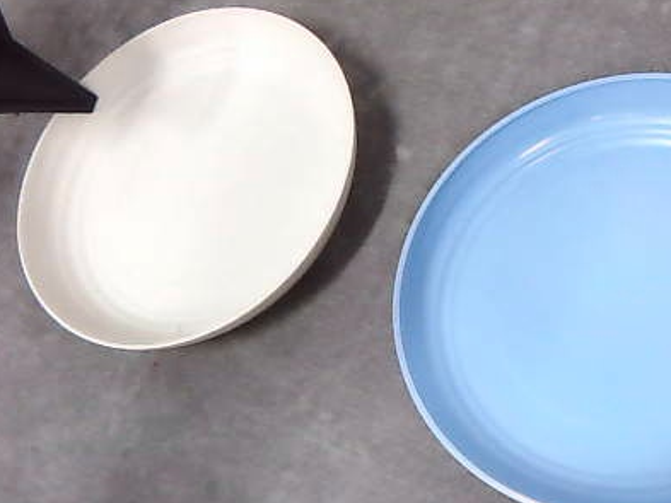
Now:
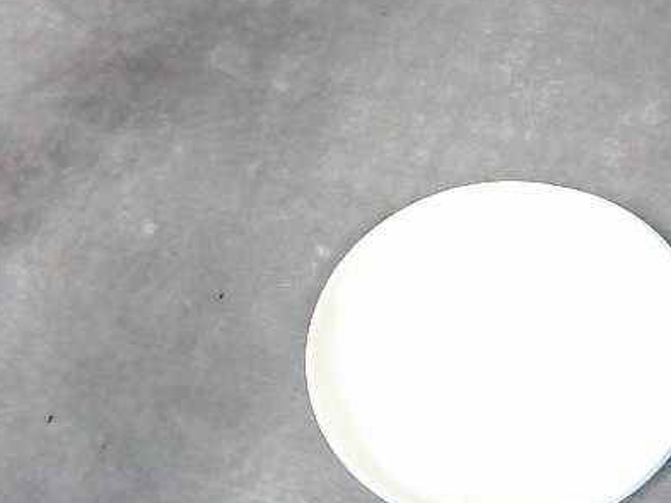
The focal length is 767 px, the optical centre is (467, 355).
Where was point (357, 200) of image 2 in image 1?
[447, 89]
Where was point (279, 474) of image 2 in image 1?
[337, 415]
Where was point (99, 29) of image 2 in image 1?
out of view
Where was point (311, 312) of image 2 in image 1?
[384, 226]
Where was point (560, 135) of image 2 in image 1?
out of view
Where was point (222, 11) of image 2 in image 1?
out of view
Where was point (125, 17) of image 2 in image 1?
out of view
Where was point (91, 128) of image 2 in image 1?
out of view
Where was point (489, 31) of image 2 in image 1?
out of view
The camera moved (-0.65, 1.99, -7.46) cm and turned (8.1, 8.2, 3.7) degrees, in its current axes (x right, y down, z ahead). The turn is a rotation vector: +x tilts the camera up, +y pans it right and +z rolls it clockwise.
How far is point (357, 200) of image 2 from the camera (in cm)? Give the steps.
Match in image 1: (447, 89)
Lens distortion: small
With the camera's turn undone = (447, 89) rotated by (-8.1, -8.2, -3.7) degrees = (325, 208)
Parallax in x = 325 - 357 = -32 px
Pixels from centre = 325 - 467 = -142 px
Depth = (focal length · move right - pixels from centre · move ahead) / parallax = (767 · (-0.65) - (-142) · (-7.46)) / (-32) = (-498.55 - 1059.32) / (-32) = -1557.87 / (-32) = 48.7 cm
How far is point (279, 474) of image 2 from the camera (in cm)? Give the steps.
Match in image 1: (337, 415)
Lens distortion: small
With the camera's turn undone = (337, 415) rotated by (-8.1, -8.2, -3.7) degrees = (224, 543)
Parallax in y = 543 - 474 = 69 px
Pixels from centre = 543 - 355 = 188 px
Depth = (focal length · move down - pixels from centre · move ahead) / parallax = (767 · 1.99 - 188 · (-7.46)) / 69 = (1526.33 - (-1402.48)) / 69 = 2928.81 / 69 = 42.4 cm
